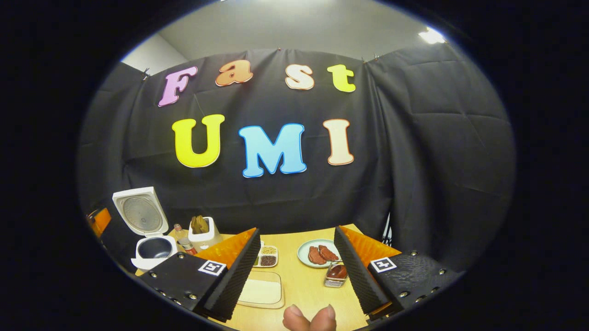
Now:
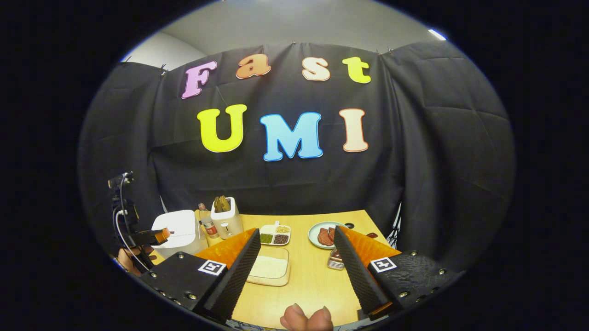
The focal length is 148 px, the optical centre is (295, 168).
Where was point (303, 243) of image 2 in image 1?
[293, 263]
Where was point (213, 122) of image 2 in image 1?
[189, 134]
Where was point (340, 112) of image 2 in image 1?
[324, 123]
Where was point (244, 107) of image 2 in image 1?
[221, 118]
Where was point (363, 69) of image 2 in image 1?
[348, 77]
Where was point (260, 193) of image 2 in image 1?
[241, 212]
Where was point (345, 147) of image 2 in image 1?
[330, 160]
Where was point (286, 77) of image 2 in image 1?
[268, 85]
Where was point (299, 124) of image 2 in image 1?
[281, 136]
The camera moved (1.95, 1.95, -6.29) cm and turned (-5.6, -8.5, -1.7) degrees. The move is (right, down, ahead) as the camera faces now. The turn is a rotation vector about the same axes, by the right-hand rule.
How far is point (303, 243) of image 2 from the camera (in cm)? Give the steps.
Match in image 1: (293, 263)
Lens distortion: too large to triangulate
Estimated depth ≈ 58.3 cm
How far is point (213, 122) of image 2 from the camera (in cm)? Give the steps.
Match in image 1: (189, 134)
Lens distortion: too large to triangulate
Estimated depth ≈ 73.3 cm
